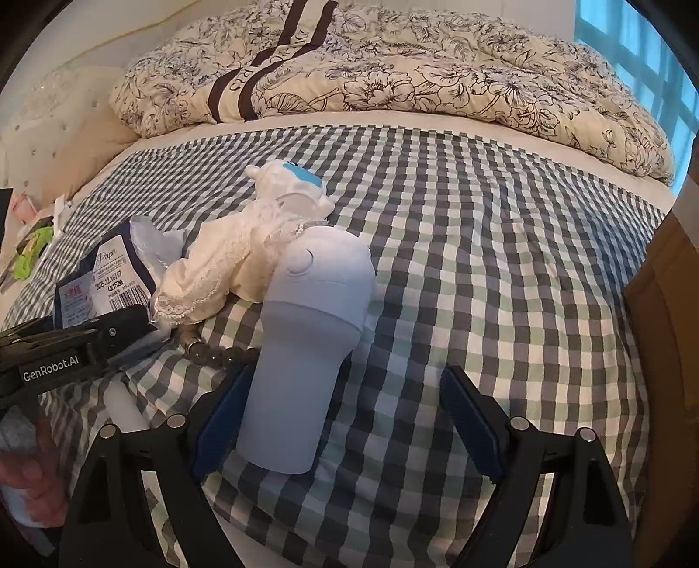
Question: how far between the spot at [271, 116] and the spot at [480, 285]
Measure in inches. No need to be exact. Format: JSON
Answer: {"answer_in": 18}

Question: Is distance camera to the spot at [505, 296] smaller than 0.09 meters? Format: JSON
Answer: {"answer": false}

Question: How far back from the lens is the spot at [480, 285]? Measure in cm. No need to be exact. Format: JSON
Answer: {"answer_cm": 14}

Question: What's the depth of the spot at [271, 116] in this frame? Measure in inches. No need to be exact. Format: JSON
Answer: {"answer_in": 16}

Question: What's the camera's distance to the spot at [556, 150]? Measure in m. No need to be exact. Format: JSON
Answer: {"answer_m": 0.27}

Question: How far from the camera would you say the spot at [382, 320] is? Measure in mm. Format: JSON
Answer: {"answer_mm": 136}

